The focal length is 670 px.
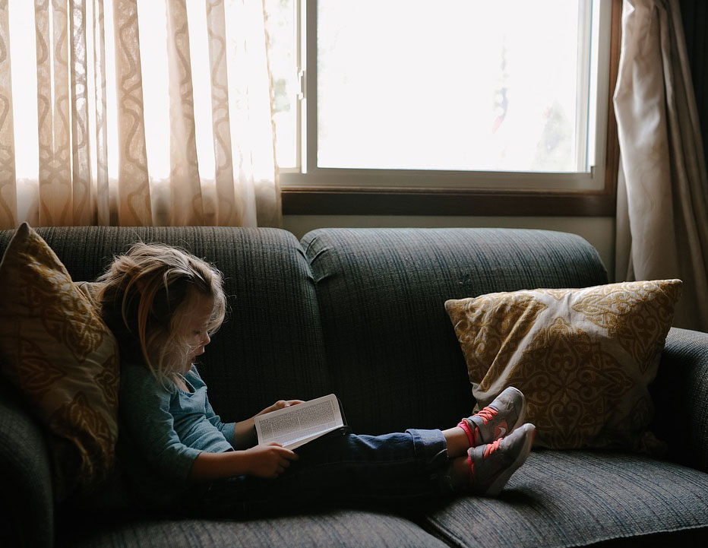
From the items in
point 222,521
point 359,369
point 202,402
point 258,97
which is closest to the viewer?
point 222,521

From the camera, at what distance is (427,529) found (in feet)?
4.11

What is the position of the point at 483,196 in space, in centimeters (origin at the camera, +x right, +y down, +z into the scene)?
(46, -27, 235)

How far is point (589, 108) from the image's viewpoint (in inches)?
99.0

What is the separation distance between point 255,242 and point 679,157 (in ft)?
4.95

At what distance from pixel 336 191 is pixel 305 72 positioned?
41 cm

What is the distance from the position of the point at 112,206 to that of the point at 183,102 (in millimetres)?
360

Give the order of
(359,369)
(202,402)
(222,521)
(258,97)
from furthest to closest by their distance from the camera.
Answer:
(258,97) → (359,369) → (202,402) → (222,521)

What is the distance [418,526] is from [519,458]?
24 cm

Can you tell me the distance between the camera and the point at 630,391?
1.53 metres

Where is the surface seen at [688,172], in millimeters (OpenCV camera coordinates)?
(1162, -354, 2314)

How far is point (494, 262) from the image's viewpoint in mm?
1869

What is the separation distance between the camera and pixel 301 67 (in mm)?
2238

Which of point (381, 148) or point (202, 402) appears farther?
point (381, 148)

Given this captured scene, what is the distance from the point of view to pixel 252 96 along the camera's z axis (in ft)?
6.63

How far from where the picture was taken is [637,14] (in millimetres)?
2307

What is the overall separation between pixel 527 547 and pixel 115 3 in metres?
1.70

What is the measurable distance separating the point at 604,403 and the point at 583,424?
0.07 m

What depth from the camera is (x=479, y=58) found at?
2447 millimetres

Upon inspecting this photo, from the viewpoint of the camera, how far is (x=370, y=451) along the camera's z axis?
1.32m

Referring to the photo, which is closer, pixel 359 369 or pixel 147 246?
pixel 147 246

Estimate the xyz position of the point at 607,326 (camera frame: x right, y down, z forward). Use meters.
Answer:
(0.59, 0.12, 1.55)

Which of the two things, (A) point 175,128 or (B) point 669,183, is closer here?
(A) point 175,128
